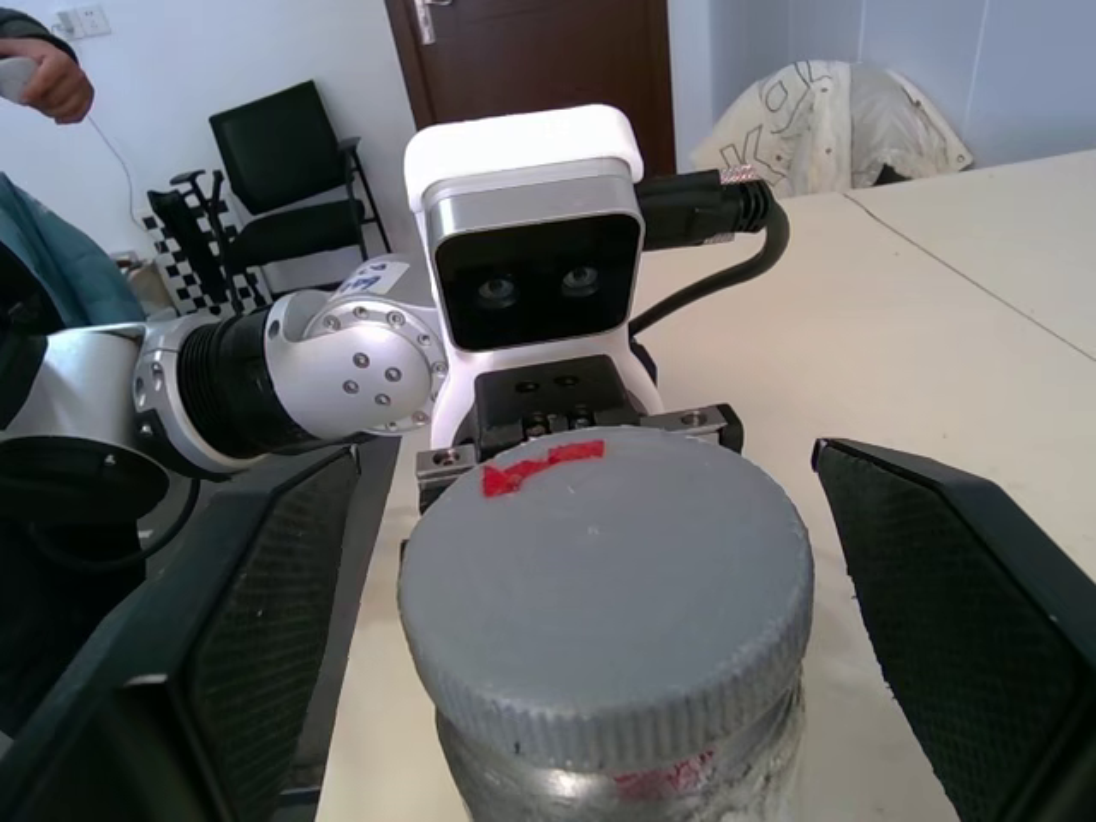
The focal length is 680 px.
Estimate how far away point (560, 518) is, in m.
0.08
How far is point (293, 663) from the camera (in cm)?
7.2
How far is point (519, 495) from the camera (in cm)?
8.6
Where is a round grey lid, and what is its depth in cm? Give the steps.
Pixel: (607, 608)
Endpoints: (399, 599), (810, 599)
Apparent size = 810 − 399 = 411 px
Physical size ≈ 4.4 cm
Distance = focal length × physical size / apparent size = 680 × 4.4 / 411 = 7.3 cm
